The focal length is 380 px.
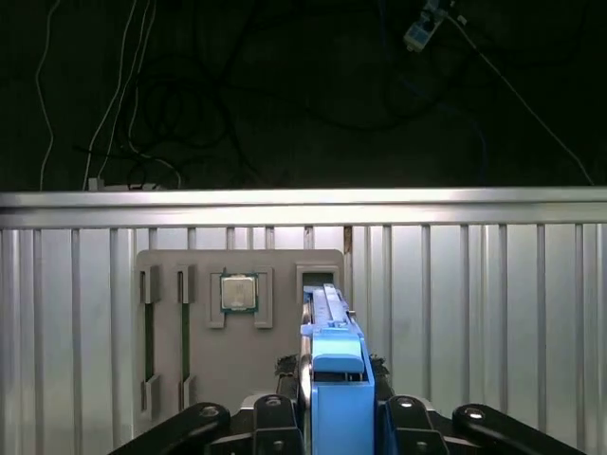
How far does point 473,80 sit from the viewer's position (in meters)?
1.200

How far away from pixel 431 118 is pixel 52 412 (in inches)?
47.01

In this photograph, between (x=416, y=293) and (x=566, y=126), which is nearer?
(x=416, y=293)

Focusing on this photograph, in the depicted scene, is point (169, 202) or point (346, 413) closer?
point (346, 413)

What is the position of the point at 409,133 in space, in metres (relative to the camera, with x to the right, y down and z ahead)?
(0.341, -0.319, 1.204)

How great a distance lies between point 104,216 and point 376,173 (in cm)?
95.2

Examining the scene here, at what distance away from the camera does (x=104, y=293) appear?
0.377m

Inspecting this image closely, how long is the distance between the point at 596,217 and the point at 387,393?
0.382 m

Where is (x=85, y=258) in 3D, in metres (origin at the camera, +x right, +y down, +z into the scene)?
(-0.220, 0.026, 0.377)

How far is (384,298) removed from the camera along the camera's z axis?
38.0 cm

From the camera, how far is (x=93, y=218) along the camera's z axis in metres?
0.379

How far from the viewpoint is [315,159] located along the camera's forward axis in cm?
120.5

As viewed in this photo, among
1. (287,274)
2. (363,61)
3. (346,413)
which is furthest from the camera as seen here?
(363,61)

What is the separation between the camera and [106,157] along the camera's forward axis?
3.994ft

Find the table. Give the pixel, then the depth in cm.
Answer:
(474, 285), 38.0 cm

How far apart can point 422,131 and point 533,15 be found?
1.706 feet

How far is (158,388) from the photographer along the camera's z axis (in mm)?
365

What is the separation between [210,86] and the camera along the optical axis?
1204 millimetres
